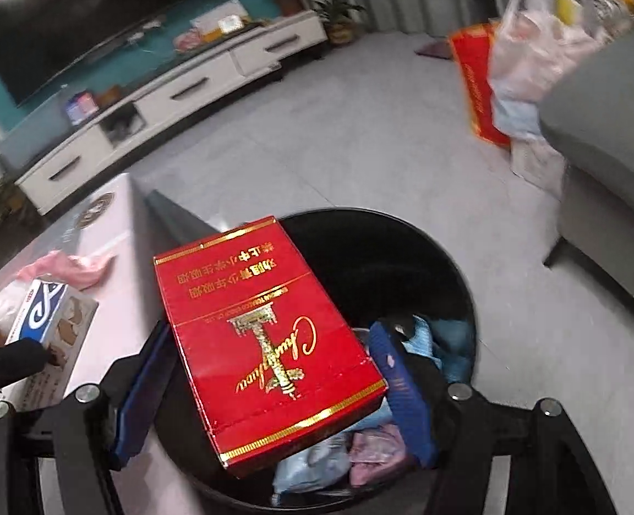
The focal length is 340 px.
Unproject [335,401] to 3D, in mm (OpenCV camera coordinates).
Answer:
(7, 43, 96)

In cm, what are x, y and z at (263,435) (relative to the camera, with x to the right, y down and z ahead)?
(-1.4, 5.1, 8.7)

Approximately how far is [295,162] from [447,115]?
596mm

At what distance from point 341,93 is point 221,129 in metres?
0.635

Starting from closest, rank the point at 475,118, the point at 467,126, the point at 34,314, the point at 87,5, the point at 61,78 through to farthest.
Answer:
the point at 34,314
the point at 475,118
the point at 467,126
the point at 87,5
the point at 61,78

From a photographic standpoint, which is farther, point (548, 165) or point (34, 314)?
point (548, 165)

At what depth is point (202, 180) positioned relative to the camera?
4.253 feet

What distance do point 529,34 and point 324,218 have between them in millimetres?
706

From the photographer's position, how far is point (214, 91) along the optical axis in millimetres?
1690

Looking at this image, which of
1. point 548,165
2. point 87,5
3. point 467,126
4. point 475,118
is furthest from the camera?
point 87,5

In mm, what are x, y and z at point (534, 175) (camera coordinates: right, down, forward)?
(584, -203, 749)

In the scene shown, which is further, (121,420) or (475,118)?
(475,118)

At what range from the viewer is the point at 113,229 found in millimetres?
388

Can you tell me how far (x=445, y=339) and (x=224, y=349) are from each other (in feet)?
0.724

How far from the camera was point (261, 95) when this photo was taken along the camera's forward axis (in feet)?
5.776

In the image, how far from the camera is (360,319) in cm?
36.5

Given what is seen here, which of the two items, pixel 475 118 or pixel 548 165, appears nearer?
pixel 548 165

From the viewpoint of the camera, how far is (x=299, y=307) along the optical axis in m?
0.117

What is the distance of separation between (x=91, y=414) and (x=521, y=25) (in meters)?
0.896

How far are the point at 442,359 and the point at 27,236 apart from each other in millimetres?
1970

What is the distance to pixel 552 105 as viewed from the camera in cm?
39.2

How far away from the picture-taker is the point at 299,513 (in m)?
0.132

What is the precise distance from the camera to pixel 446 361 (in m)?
0.288
